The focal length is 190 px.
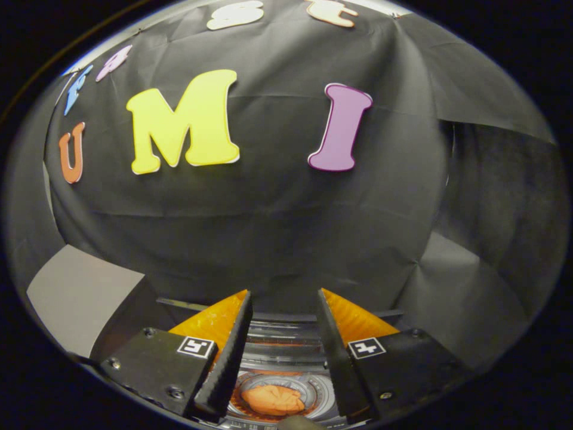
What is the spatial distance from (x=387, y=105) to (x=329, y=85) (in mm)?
179

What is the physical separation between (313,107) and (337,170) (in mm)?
214

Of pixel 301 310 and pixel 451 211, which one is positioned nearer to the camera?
pixel 451 211

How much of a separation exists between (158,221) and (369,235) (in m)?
0.691

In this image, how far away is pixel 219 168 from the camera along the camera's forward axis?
0.482 metres

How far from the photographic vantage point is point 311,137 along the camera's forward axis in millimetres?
464

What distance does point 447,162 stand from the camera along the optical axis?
1.233ft

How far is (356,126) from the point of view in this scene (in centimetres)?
45.2

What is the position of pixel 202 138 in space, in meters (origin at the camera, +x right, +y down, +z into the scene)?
(-0.220, -0.229, 0.432)

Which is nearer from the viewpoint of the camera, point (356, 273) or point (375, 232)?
point (375, 232)

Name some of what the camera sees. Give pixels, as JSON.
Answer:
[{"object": "crumpled orange cloth", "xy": [273, 399]}, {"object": "washing machine", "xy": [283, 352]}, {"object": "grey flat panel", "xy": [77, 295]}]

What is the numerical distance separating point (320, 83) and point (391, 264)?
65.7 centimetres

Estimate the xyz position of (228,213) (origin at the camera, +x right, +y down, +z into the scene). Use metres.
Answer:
(-0.169, -0.005, 0.548)

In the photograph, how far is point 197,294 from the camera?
0.716m

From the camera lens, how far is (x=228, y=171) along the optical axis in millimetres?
489

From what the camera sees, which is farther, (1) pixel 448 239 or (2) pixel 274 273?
(2) pixel 274 273

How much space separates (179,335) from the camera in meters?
0.061

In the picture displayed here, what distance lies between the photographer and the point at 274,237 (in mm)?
599
